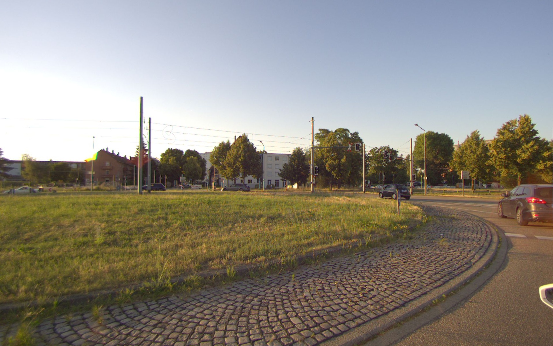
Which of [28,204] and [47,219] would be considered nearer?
[47,219]

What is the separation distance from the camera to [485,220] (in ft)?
34.8

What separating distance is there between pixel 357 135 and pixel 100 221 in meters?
61.1

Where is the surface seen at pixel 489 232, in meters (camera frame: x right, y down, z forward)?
(5.96, 1.56, 8.01)

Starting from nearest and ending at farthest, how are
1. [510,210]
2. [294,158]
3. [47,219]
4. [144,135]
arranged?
[47,219] → [510,210] → [144,135] → [294,158]

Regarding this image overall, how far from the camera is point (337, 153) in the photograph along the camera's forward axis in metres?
55.0

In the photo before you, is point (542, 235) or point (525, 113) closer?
point (542, 235)

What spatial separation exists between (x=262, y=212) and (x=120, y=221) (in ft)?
14.5

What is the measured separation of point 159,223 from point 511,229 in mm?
10590

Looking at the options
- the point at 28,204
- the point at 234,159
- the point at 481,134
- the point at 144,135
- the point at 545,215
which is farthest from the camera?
the point at 234,159

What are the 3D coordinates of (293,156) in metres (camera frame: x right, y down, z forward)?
(3.71, -4.23, 68.20)

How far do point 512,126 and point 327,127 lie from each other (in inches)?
1374

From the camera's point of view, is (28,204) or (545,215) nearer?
(545,215)

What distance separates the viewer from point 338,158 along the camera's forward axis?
55252 millimetres

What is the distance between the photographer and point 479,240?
697 centimetres

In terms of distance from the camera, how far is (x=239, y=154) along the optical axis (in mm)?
61147

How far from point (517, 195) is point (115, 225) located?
13.2m

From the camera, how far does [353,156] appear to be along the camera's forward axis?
59.5m

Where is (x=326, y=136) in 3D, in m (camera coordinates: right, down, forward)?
(9.54, -7.37, 56.32)

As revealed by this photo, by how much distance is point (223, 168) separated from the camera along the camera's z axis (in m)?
72.7

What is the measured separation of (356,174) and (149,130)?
50377 mm

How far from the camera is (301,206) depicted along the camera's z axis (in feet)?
39.3

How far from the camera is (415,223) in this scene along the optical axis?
8830mm
